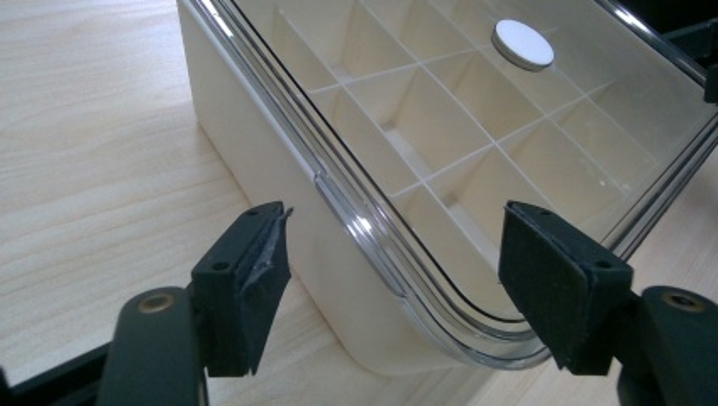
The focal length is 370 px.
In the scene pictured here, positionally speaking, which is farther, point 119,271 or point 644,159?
point 644,159

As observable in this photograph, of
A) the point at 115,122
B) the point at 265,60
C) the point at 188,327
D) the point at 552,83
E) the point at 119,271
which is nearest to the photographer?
the point at 188,327

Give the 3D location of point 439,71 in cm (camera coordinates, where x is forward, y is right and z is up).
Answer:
(23.1, 5.0, 8.3)

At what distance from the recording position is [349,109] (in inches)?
7.15

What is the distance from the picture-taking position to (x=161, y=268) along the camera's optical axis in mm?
159

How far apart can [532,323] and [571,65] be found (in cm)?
29.1

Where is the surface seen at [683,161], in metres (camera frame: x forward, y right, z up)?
(0.173, 0.154, 0.020)

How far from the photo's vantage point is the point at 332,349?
0.163 m

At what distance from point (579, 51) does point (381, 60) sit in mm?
177

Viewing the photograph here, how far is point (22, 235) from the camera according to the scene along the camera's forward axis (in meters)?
0.149

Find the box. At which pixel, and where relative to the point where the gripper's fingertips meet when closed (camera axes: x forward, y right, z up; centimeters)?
[280, 153], offset (1.7, -3.8, 2.5)

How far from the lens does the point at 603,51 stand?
0.280 meters

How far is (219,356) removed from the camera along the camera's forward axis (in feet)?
0.229

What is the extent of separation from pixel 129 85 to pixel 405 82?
0.155 meters

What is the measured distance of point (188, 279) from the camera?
159 mm

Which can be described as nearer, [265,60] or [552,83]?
[265,60]

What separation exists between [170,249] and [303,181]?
0.284ft

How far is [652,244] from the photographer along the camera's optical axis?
27.1 cm
